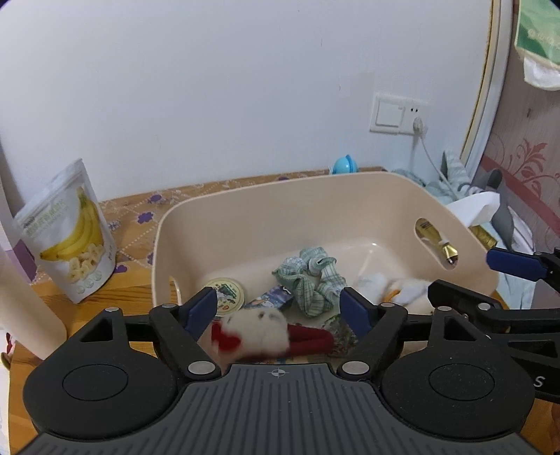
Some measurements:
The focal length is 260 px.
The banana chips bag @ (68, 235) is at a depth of 23.9 cm.
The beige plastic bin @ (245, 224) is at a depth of 28.6 cm.
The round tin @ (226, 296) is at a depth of 27.5 cm.
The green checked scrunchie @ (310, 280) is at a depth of 28.3 cm.
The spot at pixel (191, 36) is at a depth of 31.2 cm.
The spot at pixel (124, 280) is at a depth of 30.5 cm.
